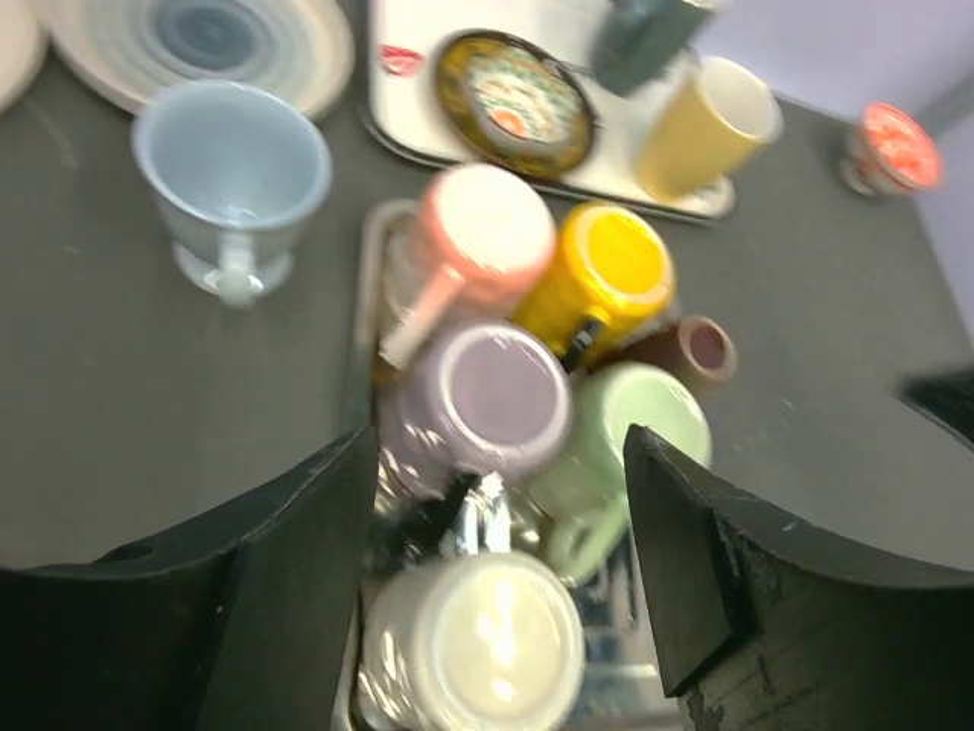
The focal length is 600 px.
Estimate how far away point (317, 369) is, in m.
0.360
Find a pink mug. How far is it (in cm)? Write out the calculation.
Position in the image: (481, 242)
Edges: (401, 369), (517, 178)
Size in pixels = sqrt((517 - 401)**2 + (369 - 178)**2) = 223 px
True size ~ 13.4 cm
Depth = focal length * true size / size in pixels = 600 * 13.4 / 223 = 36.1 cm
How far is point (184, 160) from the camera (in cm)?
29.6
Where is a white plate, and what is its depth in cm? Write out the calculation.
Position in the image: (130, 49)
Edges: (64, 58), (352, 58)
Size in pixels = 352 - 64 = 288 px
True size ~ 18.1 cm
Depth = focal length * true size / size in pixels = 600 * 18.1 / 288 = 37.7 cm
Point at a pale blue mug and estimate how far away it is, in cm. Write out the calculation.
Position in the image: (235, 163)
Edges: (203, 81), (282, 280)
Size in pixels = sqrt((282 - 203)**2 + (280 - 81)**2) = 214 px
True size ~ 11.7 cm
Depth = focal length * true size / size in pixels = 600 * 11.7 / 214 = 32.8 cm
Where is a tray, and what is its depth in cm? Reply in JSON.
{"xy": [620, 696], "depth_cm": 35.8}
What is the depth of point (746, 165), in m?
0.624
